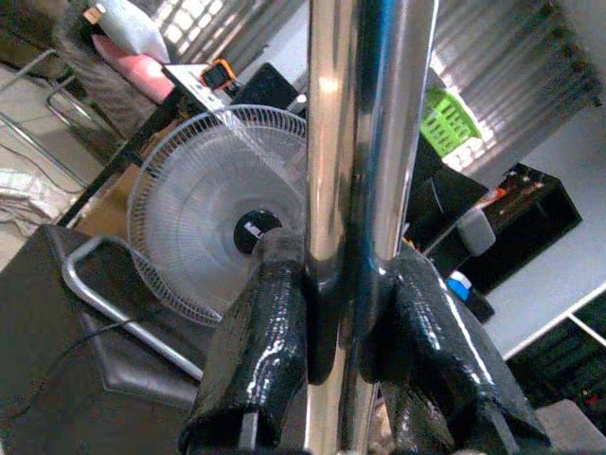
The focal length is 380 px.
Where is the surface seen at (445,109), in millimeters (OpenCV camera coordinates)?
(368, -296, 989)

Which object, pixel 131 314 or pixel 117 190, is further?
pixel 117 190

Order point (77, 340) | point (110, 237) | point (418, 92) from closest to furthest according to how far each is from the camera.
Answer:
1. point (418, 92)
2. point (77, 340)
3. point (110, 237)

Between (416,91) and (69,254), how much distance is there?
35.11 inches

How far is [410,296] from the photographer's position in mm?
68

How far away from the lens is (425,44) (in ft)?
0.206

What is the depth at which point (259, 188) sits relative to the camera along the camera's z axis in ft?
2.514

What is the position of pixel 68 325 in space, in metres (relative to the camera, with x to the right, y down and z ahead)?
(-0.447, 0.193, 0.730)

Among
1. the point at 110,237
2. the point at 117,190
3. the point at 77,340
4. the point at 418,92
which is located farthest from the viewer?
the point at 117,190

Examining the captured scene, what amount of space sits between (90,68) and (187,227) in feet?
3.419

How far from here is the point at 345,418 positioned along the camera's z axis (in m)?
0.090

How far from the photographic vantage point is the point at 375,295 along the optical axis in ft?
0.233

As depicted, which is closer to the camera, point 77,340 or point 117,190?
point 77,340

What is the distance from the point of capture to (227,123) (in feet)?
2.399

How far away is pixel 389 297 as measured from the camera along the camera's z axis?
72 millimetres

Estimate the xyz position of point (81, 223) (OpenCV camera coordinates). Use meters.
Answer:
(-0.664, -0.003, 1.149)

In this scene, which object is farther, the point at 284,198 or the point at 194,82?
the point at 194,82

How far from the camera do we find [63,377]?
713mm

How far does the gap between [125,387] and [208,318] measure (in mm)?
196

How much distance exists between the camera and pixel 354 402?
0.089m

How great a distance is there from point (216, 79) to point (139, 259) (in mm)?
584

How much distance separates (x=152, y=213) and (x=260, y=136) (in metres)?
0.254

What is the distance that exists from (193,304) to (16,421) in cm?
39.0
